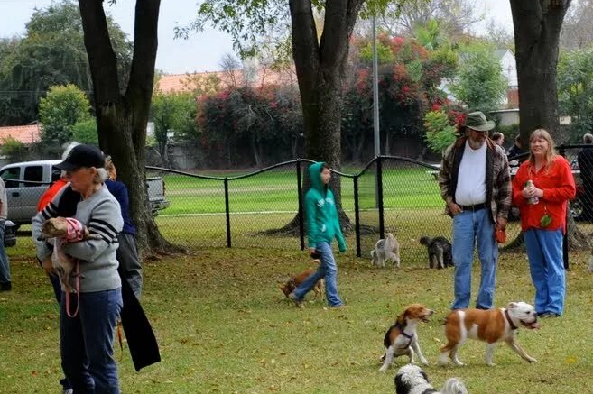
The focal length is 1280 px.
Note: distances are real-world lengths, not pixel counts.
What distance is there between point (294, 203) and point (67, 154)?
32276mm

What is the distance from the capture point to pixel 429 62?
66.2 meters

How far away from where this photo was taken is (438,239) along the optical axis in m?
20.1

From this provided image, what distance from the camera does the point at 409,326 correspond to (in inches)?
423

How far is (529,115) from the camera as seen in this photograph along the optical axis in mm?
20562

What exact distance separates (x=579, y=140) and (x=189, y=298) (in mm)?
35613

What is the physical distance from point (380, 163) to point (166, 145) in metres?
47.9

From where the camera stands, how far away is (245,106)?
6532 centimetres

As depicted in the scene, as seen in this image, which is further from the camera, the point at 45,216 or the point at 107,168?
the point at 107,168

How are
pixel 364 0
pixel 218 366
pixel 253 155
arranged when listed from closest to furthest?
pixel 218 366 < pixel 364 0 < pixel 253 155

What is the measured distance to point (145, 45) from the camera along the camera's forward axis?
2265 centimetres

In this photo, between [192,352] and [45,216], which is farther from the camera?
[192,352]

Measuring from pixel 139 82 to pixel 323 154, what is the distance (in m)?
3.66

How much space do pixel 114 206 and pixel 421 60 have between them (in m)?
58.8

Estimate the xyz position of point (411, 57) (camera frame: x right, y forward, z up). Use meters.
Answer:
(5.95, 66.90, 7.21)

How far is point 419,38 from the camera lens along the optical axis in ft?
246

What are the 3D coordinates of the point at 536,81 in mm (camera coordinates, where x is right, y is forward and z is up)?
(3816, 20400, 1832)

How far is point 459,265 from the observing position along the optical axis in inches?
497

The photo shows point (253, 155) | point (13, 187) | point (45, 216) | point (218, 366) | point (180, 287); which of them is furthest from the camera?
point (253, 155)

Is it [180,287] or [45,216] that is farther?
[180,287]

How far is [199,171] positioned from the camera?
217ft

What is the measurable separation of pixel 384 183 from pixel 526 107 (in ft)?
54.4

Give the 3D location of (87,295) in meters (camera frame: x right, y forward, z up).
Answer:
(-1.31, 8.12, -0.62)
